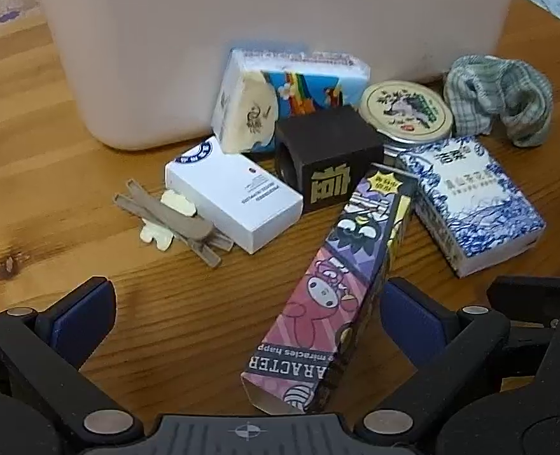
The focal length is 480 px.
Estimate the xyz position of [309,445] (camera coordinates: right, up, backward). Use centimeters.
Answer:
(0.4, -3.0, -6.1)

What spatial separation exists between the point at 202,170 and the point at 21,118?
0.147 meters

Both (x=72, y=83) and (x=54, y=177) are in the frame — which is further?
(x=54, y=177)

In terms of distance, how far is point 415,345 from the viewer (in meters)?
0.122

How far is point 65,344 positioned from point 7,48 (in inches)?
13.37

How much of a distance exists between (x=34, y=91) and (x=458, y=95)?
10.73 inches

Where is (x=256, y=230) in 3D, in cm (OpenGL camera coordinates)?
(-0.9, -0.1, -19.4)

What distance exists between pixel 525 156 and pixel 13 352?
0.264 meters

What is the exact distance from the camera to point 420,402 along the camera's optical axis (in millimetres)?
70

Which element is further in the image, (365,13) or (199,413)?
(365,13)

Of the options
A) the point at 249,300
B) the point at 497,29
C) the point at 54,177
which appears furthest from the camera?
the point at 497,29

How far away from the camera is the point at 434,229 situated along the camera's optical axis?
204 mm

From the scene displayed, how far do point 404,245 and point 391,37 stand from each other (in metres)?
0.110

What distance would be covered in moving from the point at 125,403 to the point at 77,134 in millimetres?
167

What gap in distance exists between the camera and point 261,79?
19.6 centimetres

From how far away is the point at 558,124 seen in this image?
0.268 meters

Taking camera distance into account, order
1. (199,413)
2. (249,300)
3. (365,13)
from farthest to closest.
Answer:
(365,13)
(249,300)
(199,413)

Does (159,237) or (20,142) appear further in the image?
(20,142)

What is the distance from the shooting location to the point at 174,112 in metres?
0.225

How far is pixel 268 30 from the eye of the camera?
0.664 feet

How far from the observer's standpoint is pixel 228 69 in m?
0.203

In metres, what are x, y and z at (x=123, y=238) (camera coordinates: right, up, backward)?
(-0.071, -0.006, -0.210)

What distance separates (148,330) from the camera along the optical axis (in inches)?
7.13
